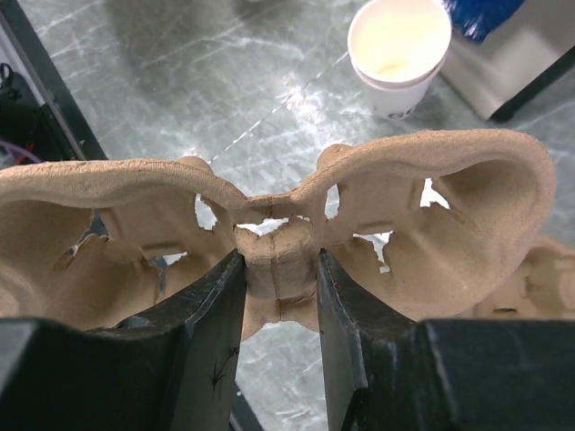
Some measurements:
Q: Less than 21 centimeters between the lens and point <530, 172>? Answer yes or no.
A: yes
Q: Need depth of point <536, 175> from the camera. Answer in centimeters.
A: 11.8 centimeters
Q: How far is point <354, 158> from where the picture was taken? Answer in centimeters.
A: 11.0 centimeters
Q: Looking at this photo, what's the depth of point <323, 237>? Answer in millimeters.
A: 148 millimeters
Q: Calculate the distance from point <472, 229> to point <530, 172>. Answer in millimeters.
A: 31 millimeters
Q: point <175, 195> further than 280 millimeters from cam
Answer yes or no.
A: no
